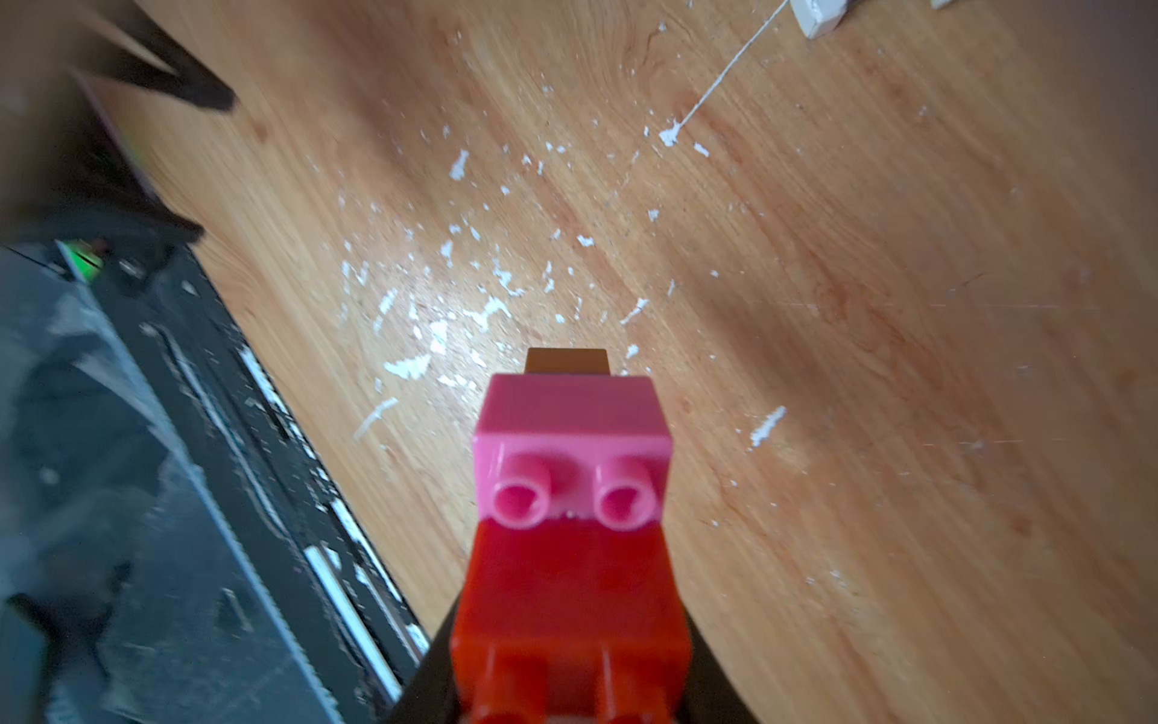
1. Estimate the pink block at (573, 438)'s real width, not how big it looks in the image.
The span of the pink block at (573, 438) from edge to edge is 34 millimetres.
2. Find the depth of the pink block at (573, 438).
The pink block at (573, 438) sits 68 millimetres from the camera.
